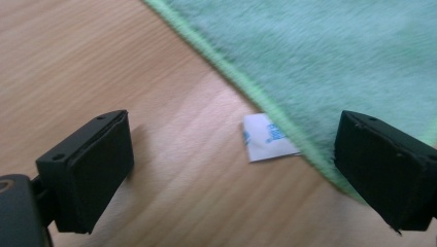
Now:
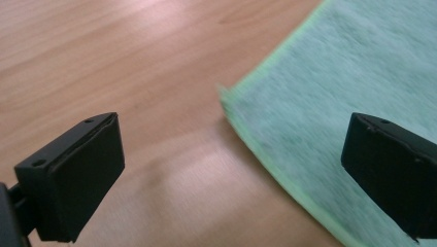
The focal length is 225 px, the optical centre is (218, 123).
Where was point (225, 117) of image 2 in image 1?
out of view
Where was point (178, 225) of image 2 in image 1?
[42, 61]
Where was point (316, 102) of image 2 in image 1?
out of view
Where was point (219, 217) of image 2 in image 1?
[82, 51]
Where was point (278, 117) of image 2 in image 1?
out of view
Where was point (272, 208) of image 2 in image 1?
[135, 39]
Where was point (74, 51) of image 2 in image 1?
out of view
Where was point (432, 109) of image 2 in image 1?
out of view
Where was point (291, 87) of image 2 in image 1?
out of view
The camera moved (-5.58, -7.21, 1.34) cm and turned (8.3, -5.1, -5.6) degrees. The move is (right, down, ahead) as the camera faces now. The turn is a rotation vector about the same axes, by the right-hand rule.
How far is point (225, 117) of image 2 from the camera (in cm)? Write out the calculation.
In image 1: out of view, so can't triangulate
Estimated depth ≈ 13.2 cm
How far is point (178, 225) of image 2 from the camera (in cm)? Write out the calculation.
In image 1: (42, 61)
Lens distortion: small
With the camera's turn undone = (42, 61) rotated by (-8.3, 5.1, 5.6) degrees = (82, 83)
Parallax in y = 83 - 225 = -142 px
Pixels from centre = 83 - 123 = -40 px
Depth = (focal length · move down - pixels from centre · move ahead) / parallax = (225 · (-7.21) - (-40) · 1.34) / (-142) = (-1622.25 - (-53.6)) / (-142) = -1568.65 / (-142) = 11.0 cm
